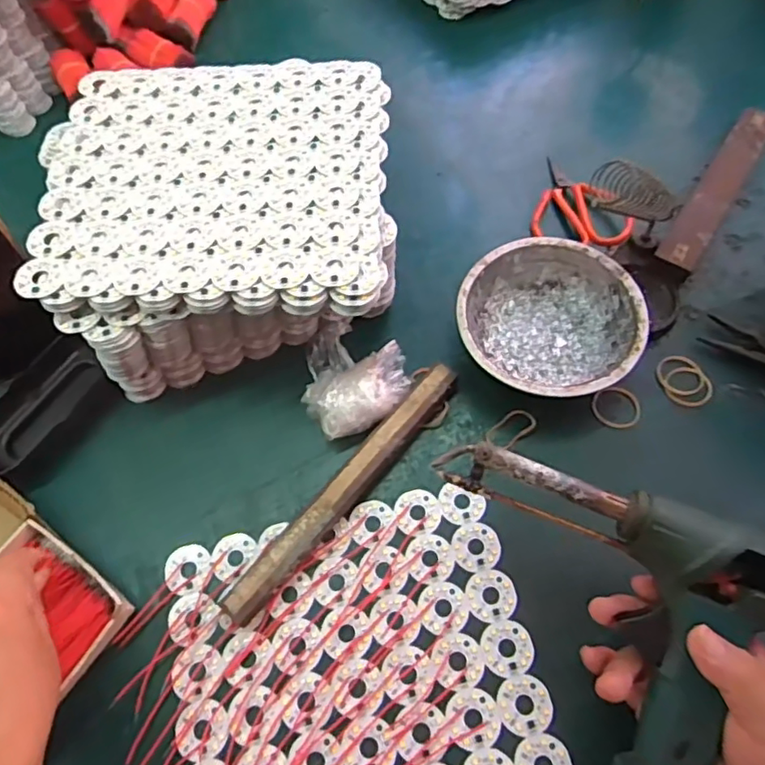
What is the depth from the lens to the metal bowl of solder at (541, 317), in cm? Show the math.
Edges: (456, 317), (649, 317)
Real size across the view ≈ 14.1 cm
Size in pixels = 649 - 456 = 193 px
Focal length ≈ 590 px
Depth = focal length · real size / size in pixels = 590 · 14.1 / 193 = 43.1 cm
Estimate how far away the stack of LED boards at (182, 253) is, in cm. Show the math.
Edges: (14, 277), (395, 277)
Real size across the view ≈ 28.8 cm
Size in pixels = 395 - 14 = 381 px
Depth = focal length · real size / size in pixels = 590 · 28.8 / 381 = 44.6 cm
